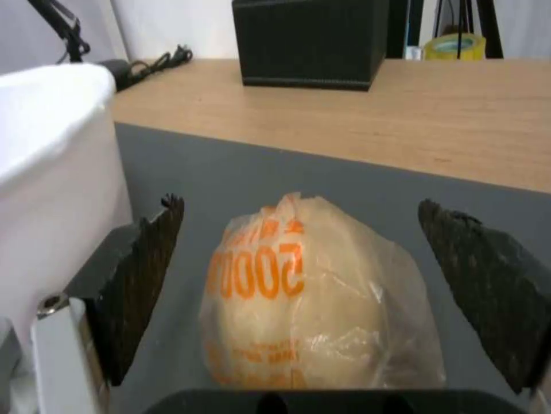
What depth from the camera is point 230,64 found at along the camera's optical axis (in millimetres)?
551

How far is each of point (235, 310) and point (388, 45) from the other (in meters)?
0.579

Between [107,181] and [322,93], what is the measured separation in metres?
0.289

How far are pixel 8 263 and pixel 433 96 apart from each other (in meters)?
0.389

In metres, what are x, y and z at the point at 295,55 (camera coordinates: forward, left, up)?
(0.399, -0.024, 0.160)

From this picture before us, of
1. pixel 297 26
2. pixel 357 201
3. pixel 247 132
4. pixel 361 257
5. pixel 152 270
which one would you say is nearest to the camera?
pixel 152 270

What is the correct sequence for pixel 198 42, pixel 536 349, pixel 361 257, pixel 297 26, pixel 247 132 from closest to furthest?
pixel 536 349 → pixel 361 257 → pixel 247 132 → pixel 297 26 → pixel 198 42

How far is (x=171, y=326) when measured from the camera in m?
0.170

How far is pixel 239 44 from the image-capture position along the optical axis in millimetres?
429

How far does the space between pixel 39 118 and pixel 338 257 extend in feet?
0.982

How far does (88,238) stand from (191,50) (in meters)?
0.548

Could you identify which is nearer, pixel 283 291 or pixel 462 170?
pixel 283 291

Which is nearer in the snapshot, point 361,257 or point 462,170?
point 361,257

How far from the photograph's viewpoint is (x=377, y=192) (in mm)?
224

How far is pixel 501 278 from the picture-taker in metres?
0.079

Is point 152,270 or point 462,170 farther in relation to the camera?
point 462,170

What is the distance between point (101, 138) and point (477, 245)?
0.188 metres

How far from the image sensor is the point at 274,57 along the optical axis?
414mm

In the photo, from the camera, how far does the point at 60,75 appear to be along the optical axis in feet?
0.816

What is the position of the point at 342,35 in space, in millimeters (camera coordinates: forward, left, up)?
(361, -83, 165)

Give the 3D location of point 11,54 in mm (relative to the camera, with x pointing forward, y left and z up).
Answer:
(789, 758, 320)

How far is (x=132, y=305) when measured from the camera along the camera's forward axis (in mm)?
83

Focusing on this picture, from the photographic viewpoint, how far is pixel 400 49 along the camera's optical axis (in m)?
0.566
